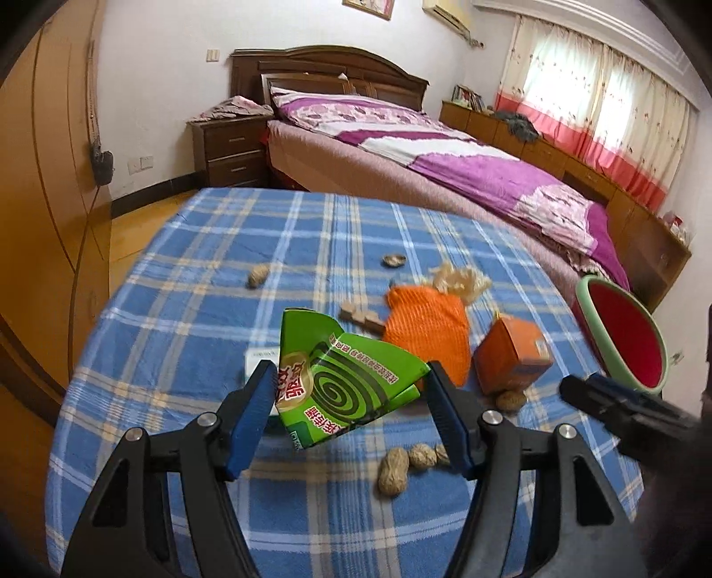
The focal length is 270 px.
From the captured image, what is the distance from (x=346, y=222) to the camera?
1.169 feet

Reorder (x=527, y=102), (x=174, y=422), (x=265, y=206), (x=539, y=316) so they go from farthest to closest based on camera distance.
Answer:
(x=527, y=102), (x=265, y=206), (x=539, y=316), (x=174, y=422)

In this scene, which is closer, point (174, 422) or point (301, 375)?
point (301, 375)

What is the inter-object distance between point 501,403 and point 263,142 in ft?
5.68

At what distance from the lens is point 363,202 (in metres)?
0.41

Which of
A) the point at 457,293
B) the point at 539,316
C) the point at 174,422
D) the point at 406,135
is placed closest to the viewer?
the point at 174,422

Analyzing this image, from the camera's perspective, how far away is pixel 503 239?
419 millimetres

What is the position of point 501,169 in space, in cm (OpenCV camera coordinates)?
(79.3, -66.7, 119.3)

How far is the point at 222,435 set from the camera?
0.225 ft

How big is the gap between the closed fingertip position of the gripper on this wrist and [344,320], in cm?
10.4

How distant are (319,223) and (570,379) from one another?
319 millimetres

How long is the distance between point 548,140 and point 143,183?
12.976 feet

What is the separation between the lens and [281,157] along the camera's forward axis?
54.53 inches

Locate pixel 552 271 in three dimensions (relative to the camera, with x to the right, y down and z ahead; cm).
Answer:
(56.7, -6.3, 62.4)

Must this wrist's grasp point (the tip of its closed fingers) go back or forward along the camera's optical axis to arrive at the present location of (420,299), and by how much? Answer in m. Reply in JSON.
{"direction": "forward", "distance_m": 0.071}

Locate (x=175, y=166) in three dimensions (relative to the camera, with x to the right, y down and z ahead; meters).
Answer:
(-1.179, -0.848, 1.391)

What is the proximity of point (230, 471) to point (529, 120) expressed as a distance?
369.6cm

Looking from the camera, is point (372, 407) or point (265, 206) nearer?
point (372, 407)

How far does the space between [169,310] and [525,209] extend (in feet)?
3.01

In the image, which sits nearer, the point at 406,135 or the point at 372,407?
the point at 372,407

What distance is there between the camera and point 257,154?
57.05 inches

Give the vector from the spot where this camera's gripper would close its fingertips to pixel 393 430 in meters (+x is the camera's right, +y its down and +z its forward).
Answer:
(0.027, 0.058, 0.038)

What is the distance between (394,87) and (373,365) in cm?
284.9

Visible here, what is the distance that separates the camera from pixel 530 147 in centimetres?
219.7

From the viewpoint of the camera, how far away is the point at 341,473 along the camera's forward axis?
0.465 ft

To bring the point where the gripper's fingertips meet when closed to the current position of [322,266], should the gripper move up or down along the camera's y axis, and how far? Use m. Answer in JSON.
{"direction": "up", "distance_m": 0.063}

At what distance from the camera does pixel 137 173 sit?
1216 millimetres
